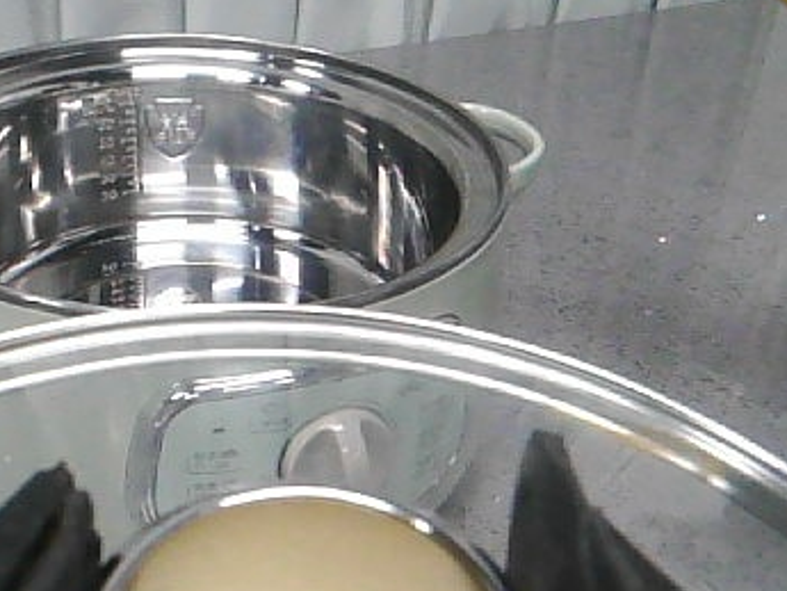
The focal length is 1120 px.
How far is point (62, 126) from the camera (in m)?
0.493
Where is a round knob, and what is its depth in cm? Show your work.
Location: (347, 446)
Edges: (289, 440), (393, 452)
Size in the image = √((393 − 289)² + (452 − 440)²) = 105 px
True size ≈ 2.9 cm
Distance = focal length × true size ÷ size in the image = 1120 × 2.9 ÷ 105 = 30.9 cm
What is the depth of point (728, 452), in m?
0.171
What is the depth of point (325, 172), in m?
0.508
